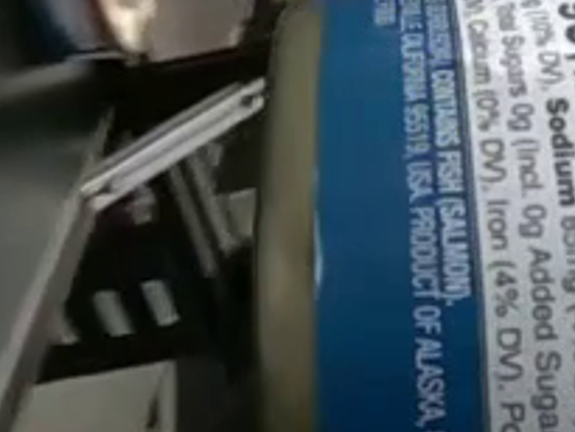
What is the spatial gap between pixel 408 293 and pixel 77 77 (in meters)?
0.553

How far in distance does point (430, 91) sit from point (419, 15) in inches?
0.44

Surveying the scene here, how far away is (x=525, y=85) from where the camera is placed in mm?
79

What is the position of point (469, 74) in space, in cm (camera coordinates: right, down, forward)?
(1.7, -1.3, 8.1)

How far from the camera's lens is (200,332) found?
0.769 meters

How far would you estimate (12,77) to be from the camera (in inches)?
20.12

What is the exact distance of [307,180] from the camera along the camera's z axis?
0.259 ft

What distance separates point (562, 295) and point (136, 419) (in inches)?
110.64

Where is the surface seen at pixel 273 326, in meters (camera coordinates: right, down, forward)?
(-0.001, 0.009, 0.075)

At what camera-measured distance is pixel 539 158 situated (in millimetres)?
74

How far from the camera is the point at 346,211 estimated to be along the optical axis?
0.077 m

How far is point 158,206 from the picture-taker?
2.321ft

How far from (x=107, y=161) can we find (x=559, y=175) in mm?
548

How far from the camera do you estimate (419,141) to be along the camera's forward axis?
7.9 centimetres

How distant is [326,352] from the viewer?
0.238 feet

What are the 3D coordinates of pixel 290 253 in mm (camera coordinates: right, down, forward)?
(1, 3, 76)

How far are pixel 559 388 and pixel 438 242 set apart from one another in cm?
1.5
